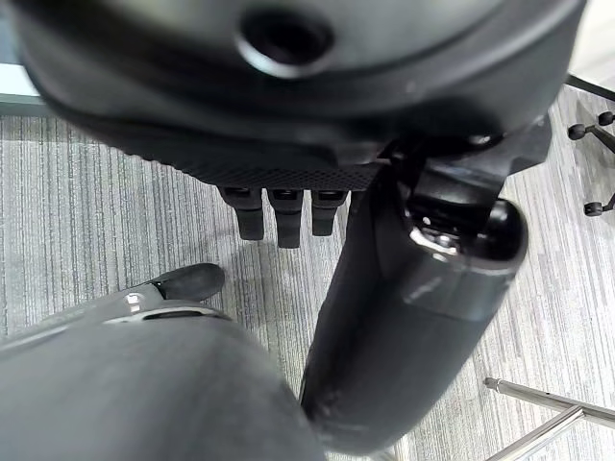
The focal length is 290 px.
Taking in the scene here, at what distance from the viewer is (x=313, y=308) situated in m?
0.653

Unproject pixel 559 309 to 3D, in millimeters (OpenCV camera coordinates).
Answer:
(785, 225, 960)

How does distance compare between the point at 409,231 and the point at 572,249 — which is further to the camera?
the point at 572,249

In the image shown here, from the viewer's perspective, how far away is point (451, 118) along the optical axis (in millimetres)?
61

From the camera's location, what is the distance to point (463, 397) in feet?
2.522

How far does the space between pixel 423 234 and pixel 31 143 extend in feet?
2.315

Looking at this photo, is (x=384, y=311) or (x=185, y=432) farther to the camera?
(x=185, y=432)

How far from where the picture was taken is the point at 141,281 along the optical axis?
539mm

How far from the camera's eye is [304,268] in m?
0.656

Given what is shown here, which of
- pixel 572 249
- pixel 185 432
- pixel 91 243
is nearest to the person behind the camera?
pixel 185 432

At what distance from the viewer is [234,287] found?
23.46 inches

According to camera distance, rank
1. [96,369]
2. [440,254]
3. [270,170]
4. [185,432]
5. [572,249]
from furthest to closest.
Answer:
[572,249], [96,369], [185,432], [270,170], [440,254]

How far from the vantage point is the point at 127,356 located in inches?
6.90

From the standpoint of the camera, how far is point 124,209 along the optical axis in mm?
542

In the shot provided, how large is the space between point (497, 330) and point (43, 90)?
1012mm

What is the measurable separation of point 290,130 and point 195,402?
141 millimetres

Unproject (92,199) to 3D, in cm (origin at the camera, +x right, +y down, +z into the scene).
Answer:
(-41.2, -7.6, 52.7)

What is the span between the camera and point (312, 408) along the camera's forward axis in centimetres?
10.6

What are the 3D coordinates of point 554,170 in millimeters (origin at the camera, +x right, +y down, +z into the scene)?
(837, -255, 1045)

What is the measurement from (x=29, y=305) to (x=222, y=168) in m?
0.609

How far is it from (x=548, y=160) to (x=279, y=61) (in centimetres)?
130.2

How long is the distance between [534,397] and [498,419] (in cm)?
21.4

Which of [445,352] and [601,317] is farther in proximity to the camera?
[601,317]
